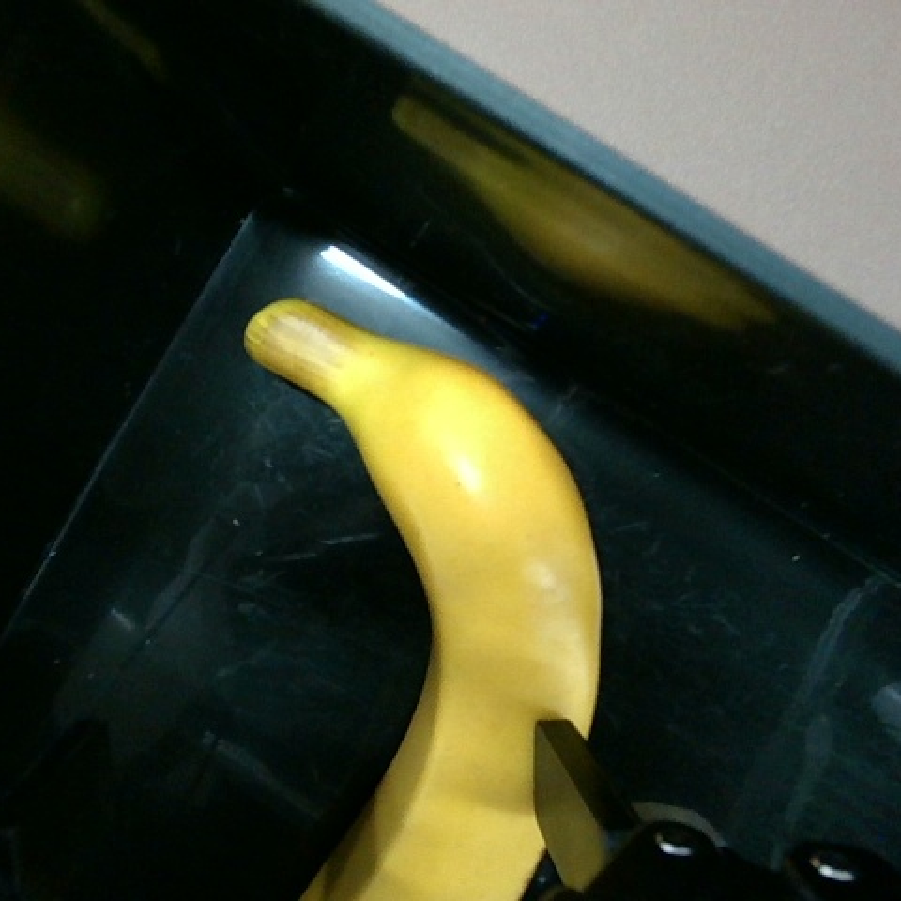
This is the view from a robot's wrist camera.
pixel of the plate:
plate not visible
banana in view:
YES
